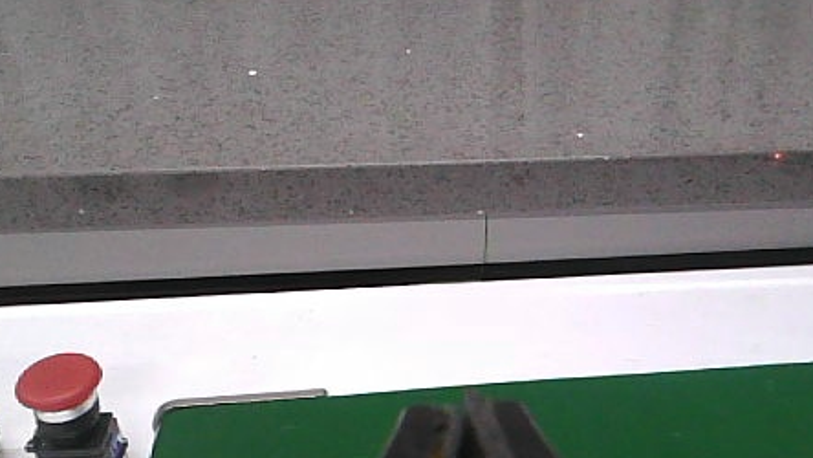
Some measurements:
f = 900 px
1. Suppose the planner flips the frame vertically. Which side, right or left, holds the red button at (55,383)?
Left
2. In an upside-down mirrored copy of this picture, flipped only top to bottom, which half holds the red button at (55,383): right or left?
Left
